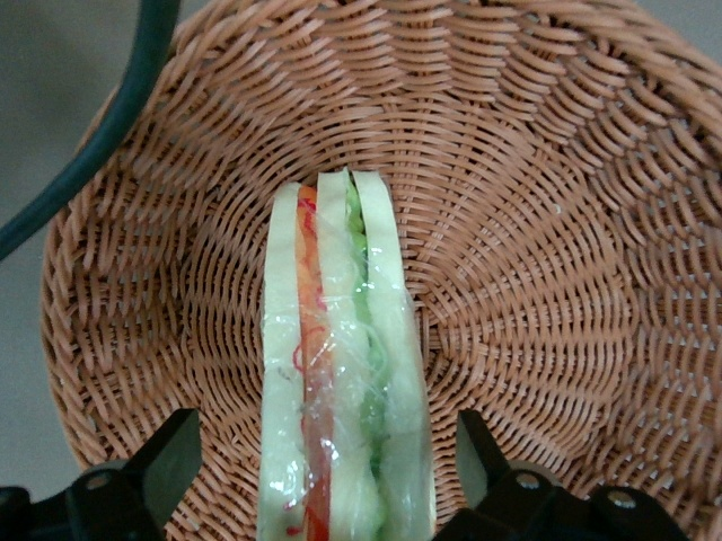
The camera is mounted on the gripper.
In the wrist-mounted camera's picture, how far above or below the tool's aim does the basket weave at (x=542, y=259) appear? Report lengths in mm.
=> 54mm up.
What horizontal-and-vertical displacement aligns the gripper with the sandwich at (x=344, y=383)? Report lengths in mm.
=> 6mm right, 26mm up.
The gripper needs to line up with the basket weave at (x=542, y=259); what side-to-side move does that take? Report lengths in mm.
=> 91mm right.
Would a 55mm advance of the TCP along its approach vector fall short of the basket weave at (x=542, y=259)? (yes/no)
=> No.
